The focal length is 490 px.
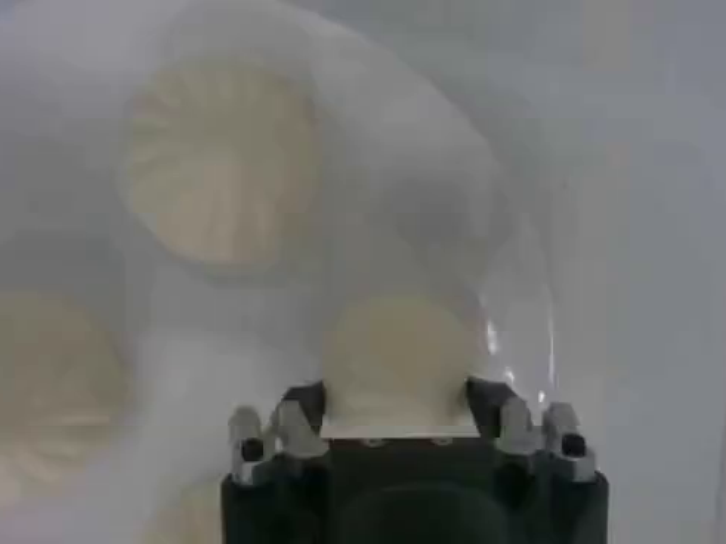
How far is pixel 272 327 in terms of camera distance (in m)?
0.225

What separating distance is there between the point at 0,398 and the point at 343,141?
6.91 inches

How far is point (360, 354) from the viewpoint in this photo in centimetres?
19.5

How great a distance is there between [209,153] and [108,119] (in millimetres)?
39

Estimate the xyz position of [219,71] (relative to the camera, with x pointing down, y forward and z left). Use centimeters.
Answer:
(-8.1, 20.0, 5.8)

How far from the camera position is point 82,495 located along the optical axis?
205 millimetres

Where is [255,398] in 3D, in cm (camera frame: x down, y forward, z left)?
(5.8, 22.3, 4.9)

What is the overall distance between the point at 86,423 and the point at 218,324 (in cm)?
6.6

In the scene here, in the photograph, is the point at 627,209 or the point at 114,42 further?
the point at 627,209

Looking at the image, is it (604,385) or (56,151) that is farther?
(604,385)

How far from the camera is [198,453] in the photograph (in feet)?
0.715

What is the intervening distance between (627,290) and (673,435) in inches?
3.63

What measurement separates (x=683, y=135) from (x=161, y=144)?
0.274m

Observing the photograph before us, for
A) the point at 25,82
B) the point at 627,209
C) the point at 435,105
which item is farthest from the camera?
the point at 627,209

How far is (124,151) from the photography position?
199 millimetres

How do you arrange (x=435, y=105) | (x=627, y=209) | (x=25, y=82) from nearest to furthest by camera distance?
(x=25, y=82) < (x=435, y=105) < (x=627, y=209)

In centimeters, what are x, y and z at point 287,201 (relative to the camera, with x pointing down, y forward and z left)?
(-3.1, 21.8, 3.3)

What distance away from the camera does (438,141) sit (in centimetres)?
23.2

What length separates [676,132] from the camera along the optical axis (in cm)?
27.1

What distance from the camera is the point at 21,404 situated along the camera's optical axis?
197mm

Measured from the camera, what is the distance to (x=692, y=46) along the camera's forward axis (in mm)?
270

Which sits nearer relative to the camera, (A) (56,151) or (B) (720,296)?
(A) (56,151)

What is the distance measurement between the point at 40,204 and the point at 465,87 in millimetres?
194
